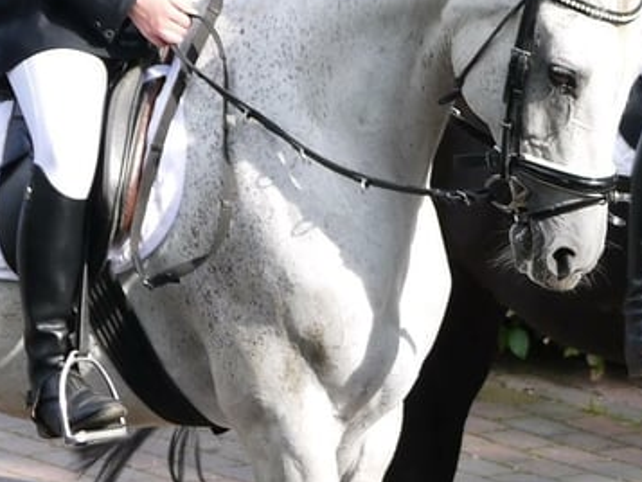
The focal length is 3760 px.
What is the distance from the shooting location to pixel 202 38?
7.63 m

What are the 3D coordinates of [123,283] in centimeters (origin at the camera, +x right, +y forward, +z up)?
(-40, 762, -9)

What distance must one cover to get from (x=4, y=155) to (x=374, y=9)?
114cm

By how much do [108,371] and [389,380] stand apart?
0.81 m

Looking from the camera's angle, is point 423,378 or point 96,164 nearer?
point 96,164

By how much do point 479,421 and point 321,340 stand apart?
752 cm

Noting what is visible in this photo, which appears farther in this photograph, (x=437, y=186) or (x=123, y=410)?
(x=437, y=186)

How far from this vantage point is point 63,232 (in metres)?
7.50

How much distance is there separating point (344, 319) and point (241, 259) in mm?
313

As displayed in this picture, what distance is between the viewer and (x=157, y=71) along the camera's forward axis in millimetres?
7723

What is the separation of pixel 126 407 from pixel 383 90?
104 cm

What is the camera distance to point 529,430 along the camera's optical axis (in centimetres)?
1435

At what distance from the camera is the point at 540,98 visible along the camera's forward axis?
263 inches

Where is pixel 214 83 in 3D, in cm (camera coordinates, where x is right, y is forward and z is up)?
(-21, 741, 31)

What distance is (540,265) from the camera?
6873 mm

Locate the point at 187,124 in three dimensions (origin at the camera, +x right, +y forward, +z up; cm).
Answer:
(-27, 755, 23)

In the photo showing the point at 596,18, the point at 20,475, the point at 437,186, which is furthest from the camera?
the point at 20,475

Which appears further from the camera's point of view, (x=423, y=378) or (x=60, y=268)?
(x=423, y=378)

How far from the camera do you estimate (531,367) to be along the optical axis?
15.3 meters

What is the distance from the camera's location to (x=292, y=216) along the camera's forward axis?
723 centimetres

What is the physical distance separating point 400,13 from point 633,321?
233 centimetres

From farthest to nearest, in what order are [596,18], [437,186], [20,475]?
[20,475] → [437,186] → [596,18]

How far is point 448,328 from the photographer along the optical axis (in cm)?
1033
